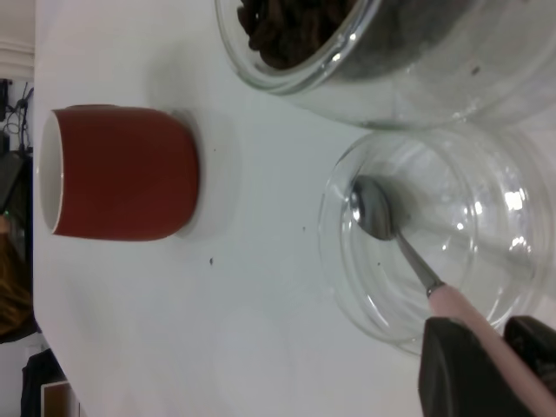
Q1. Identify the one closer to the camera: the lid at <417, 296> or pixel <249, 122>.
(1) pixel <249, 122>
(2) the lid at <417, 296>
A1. 2

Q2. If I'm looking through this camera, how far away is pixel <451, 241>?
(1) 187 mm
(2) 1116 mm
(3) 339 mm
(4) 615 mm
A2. 1

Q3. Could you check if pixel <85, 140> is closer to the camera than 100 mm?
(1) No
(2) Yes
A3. 1

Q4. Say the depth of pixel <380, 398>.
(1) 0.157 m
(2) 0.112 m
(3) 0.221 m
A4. 3

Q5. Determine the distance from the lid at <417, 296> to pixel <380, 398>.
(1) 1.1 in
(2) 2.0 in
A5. 2

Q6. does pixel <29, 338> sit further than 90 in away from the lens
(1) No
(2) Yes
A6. 2

